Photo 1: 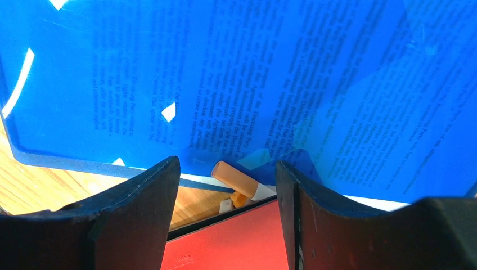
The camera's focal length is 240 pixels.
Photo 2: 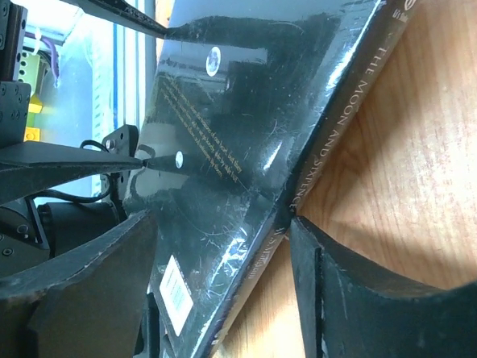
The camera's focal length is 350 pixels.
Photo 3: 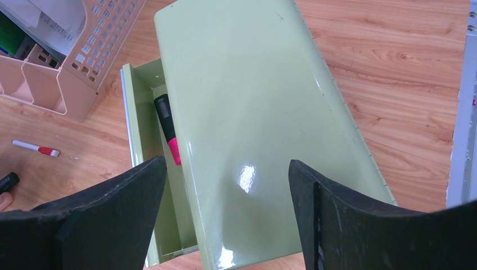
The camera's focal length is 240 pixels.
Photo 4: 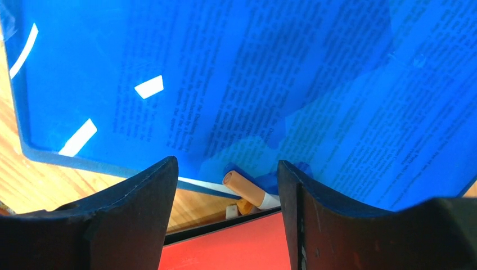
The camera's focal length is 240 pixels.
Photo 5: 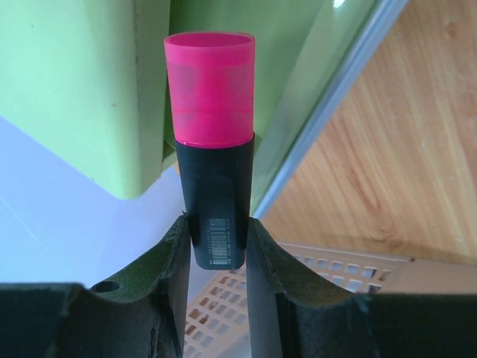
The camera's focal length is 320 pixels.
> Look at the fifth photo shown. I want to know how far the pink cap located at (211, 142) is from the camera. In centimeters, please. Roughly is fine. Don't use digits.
Ten centimetres.
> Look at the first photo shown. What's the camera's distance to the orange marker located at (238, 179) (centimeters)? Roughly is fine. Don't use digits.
Sixteen centimetres.
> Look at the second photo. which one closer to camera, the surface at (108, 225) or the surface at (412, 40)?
The surface at (412, 40).
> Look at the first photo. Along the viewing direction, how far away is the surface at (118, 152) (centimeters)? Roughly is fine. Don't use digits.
Sixteen centimetres.
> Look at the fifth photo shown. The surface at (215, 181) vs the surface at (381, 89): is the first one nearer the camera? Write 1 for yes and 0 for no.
1
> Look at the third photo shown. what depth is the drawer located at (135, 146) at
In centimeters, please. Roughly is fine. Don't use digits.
Twenty-seven centimetres.
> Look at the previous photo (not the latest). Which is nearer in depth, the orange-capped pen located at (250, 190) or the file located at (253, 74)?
The file.
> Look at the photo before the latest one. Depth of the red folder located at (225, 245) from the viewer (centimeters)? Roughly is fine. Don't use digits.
Seventeen centimetres.
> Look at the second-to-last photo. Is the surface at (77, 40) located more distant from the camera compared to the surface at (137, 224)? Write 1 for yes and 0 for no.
1
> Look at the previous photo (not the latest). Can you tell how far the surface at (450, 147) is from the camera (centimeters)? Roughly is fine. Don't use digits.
Seventeen centimetres.
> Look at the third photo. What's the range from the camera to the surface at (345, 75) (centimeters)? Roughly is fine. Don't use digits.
Forty-one centimetres.
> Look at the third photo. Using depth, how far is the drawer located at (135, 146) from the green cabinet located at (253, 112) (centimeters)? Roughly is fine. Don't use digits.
Fifteen centimetres.
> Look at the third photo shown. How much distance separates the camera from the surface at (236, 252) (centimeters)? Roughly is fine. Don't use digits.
Eighteen centimetres.
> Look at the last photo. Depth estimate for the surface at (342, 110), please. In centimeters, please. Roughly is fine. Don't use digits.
Twenty-eight centimetres.
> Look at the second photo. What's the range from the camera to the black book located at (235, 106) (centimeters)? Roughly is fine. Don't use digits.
Sixteen centimetres.
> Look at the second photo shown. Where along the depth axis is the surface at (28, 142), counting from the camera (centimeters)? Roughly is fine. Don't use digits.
Twenty-two centimetres.
